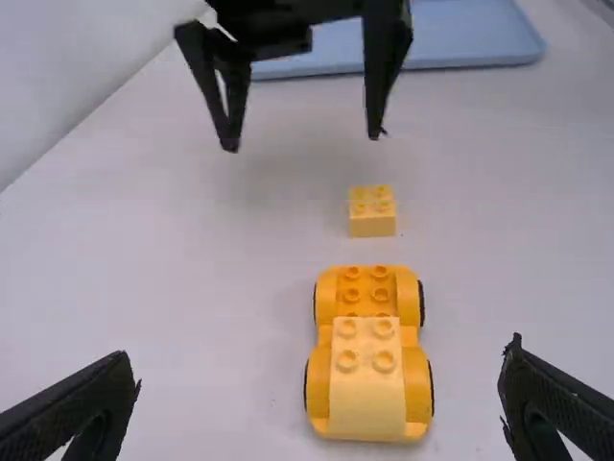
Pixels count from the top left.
The camera depth at the car seen at (368, 390) is 160 mm.
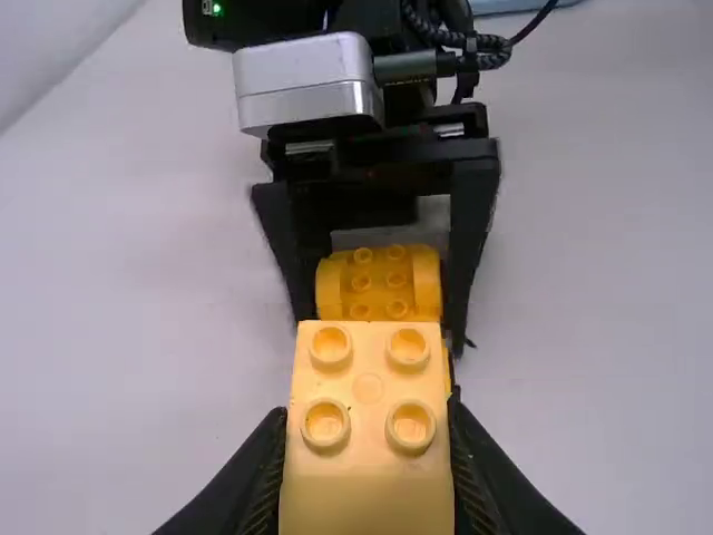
The camera depth at the spot at (238, 304) is 236 mm.
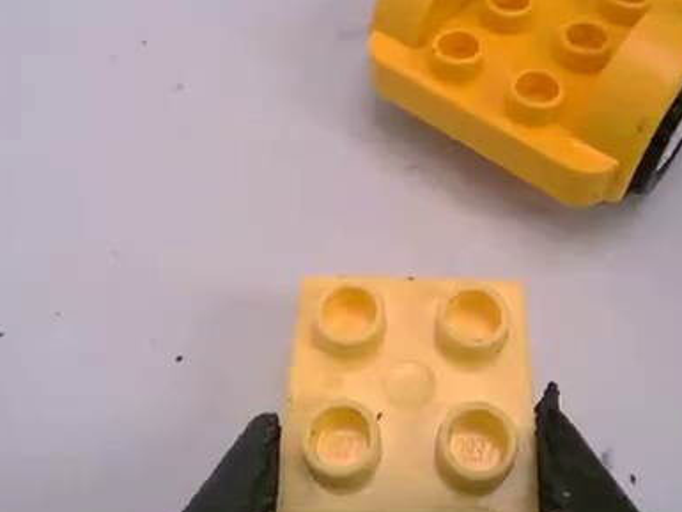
The camera depth at the spot at (140, 277) is 128 mm.
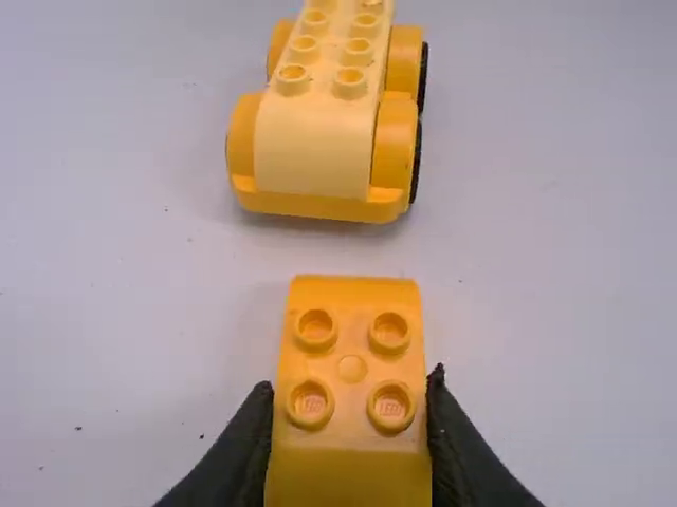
The camera depth at the car seen at (314, 143) is 109 mm.
